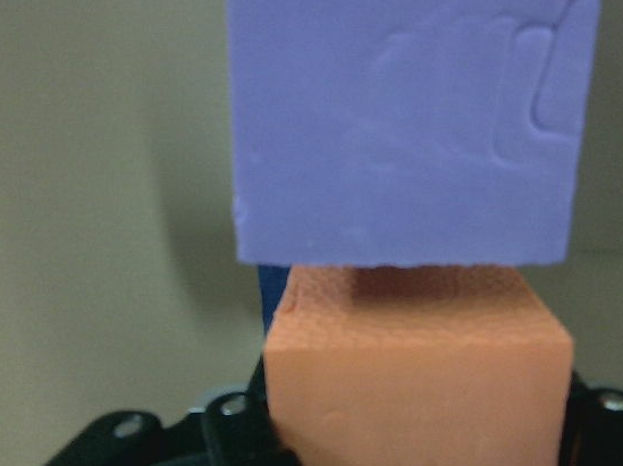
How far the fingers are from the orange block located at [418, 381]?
roughly 0.06 m
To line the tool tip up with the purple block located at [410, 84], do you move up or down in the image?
up
